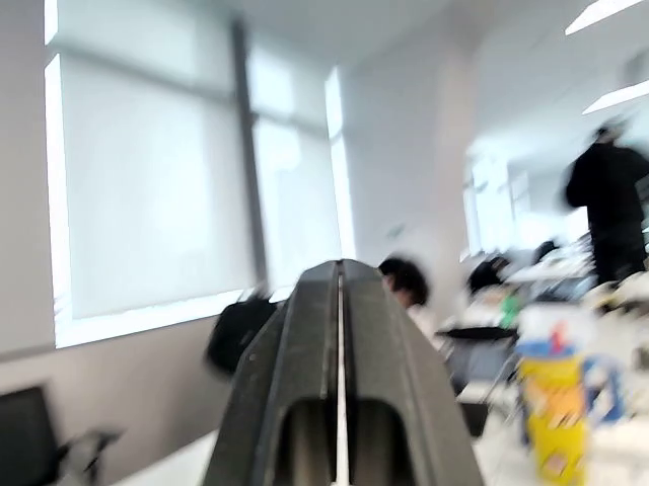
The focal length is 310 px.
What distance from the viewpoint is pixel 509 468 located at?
0.540m

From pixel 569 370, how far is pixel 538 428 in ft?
0.353

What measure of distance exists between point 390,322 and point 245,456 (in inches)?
1.40

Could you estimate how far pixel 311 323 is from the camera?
65 millimetres

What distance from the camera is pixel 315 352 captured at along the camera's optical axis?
6.0 centimetres

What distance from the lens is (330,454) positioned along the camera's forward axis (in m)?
0.059

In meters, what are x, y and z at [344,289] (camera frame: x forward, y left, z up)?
(0.075, -0.003, -0.008)

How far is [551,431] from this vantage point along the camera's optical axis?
47.4 cm

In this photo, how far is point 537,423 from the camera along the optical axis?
1.599 ft

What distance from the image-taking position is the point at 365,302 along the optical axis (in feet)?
0.227

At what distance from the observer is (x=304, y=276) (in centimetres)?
7.9

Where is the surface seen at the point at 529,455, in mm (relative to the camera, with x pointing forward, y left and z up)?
(565, -367, -365)

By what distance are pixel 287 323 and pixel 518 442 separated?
2.441ft

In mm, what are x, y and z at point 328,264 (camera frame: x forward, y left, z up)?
(86, 1, -2)

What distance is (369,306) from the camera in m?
0.068
